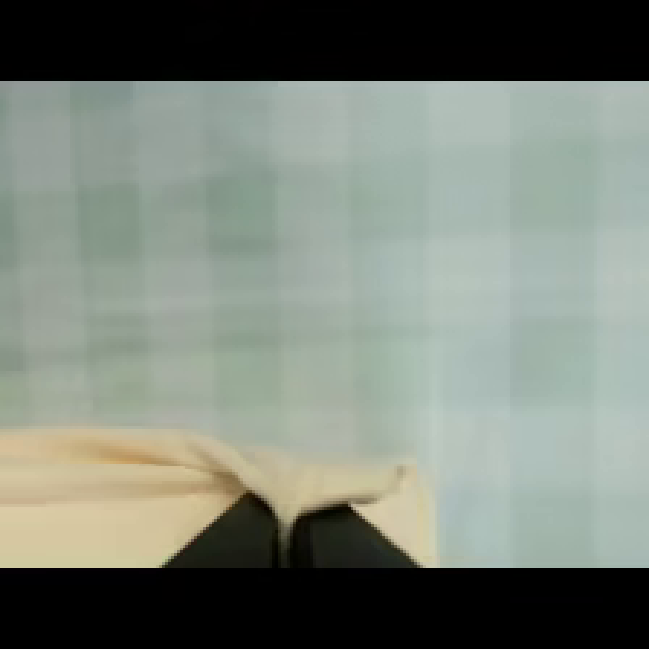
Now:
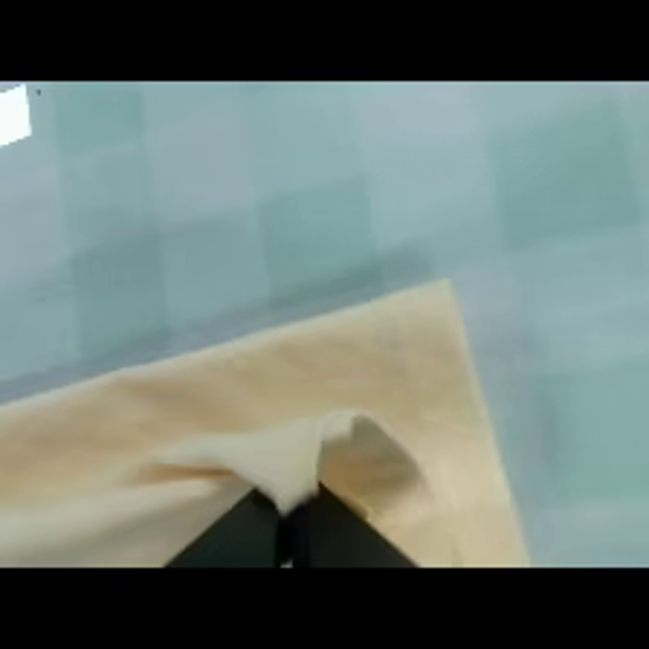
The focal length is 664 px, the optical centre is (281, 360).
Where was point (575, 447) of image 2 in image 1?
[500, 357]
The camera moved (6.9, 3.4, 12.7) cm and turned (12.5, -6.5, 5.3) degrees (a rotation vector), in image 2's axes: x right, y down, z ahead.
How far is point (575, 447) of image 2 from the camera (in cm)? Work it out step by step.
Match in image 1: (500, 357)
Lens distortion: small
Corrected for the turn = (500, 357) rotated by (-12.5, 6.5, -5.3) degrees = (598, 482)
Shift in y = 482 - 447 = 35 px
Pixels from centre = 482 - 360 = 122 px
Depth = (focal length * move down - pixels from centre * move ahead) / shift = (664 * 3.4 - 122 * 12.7) / 35 = (2257.6 - 1549.4) / 35 = 708.2 / 35 = 20.2 cm
